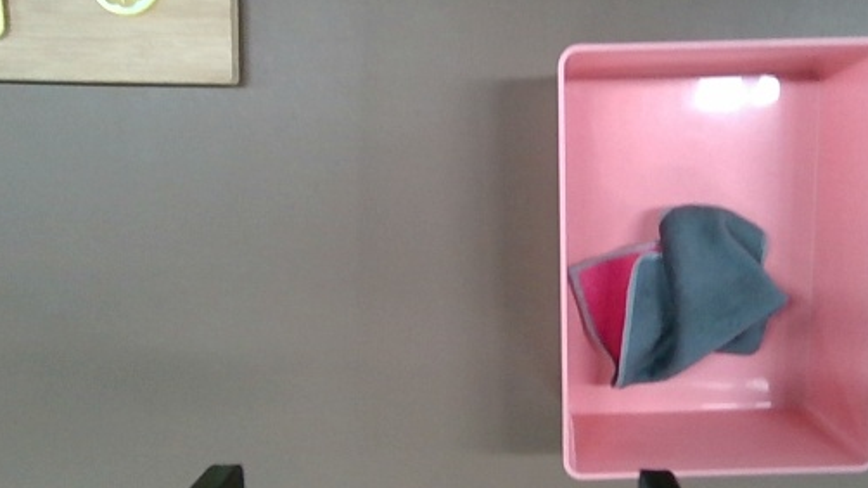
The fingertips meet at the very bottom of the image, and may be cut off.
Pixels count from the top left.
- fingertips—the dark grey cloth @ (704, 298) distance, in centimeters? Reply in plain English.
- The straight-line distance between the gripper tips and the dark grey cloth @ (704, 298) is 42.6 centimeters.
